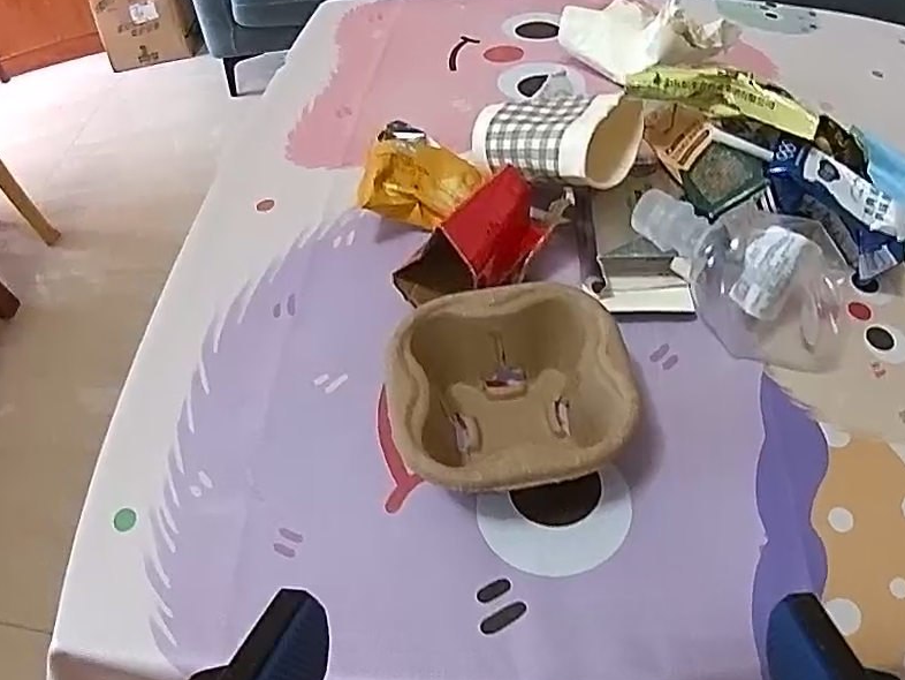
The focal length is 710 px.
**From the camera's view, does putting your hand on the left side of the paper cup and pushing move the paper cup toward the yellow wrapper at (411, 181)?
A) yes B) no**
B) no

**Suppose the paper cup slid a tiny bit right within the picture. Would its on-screen distance from the yellow wrapper at (411, 181) grow?
A) no B) yes**
B) yes

**To look directly at the gold snack wrapper at (719, 92), should a person sharing the camera's viewpoint turn left or right?
A) right B) left**
A) right

**To put the gold snack wrapper at (719, 92) at the image centre by turning the camera, should the camera turn right or left?
A) left B) right**
B) right

